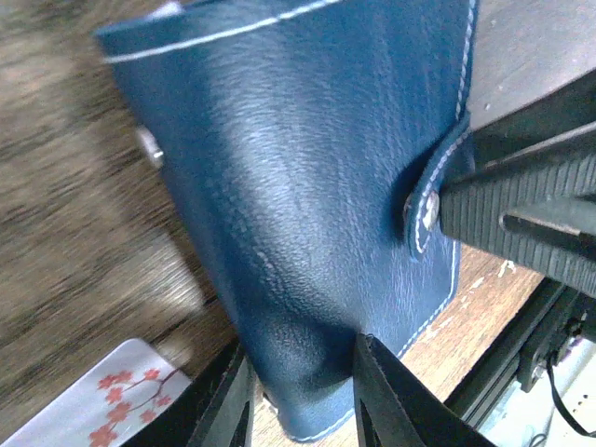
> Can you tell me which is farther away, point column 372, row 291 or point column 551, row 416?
Point column 551, row 416 is deeper.
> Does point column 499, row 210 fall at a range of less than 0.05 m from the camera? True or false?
false
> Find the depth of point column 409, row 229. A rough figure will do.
0.09 m, roughly.
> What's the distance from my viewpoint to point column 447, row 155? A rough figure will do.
The depth is 0.09 m.
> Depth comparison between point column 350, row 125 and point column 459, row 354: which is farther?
Point column 459, row 354 is further.
